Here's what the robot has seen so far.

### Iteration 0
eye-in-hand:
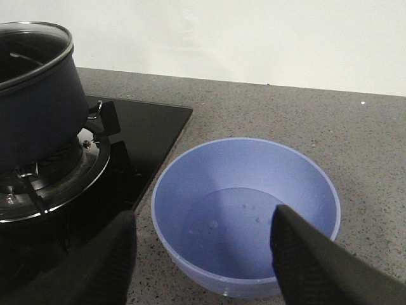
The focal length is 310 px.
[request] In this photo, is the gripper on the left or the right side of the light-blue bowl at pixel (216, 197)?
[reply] left
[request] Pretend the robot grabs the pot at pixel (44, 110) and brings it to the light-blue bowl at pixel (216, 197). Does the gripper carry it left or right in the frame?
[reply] right

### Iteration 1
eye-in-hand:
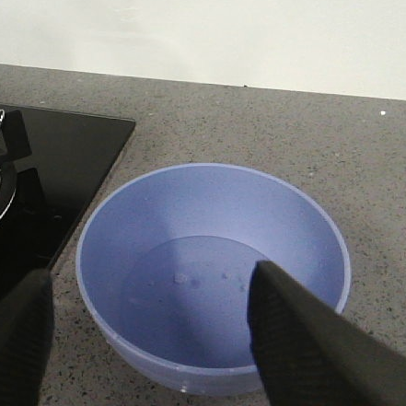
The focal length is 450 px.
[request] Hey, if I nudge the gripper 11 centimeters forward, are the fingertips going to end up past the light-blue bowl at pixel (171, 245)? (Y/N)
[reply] N
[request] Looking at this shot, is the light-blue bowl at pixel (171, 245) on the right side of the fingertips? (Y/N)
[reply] Y
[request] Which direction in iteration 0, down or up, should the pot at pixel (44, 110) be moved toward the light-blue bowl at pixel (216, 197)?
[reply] down

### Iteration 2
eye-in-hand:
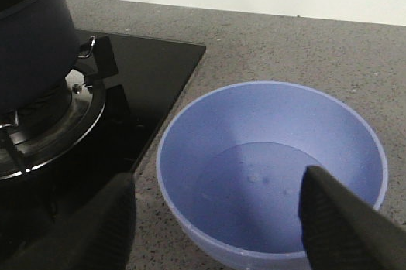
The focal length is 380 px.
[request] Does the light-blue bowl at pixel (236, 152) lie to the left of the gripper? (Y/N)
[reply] N
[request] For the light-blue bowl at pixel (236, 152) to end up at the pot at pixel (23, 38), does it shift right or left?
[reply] left
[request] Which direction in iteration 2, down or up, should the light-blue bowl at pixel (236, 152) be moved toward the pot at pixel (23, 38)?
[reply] up
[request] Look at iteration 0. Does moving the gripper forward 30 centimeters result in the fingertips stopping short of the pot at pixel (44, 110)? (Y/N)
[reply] N
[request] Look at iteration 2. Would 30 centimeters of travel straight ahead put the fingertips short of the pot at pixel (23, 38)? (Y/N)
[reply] N
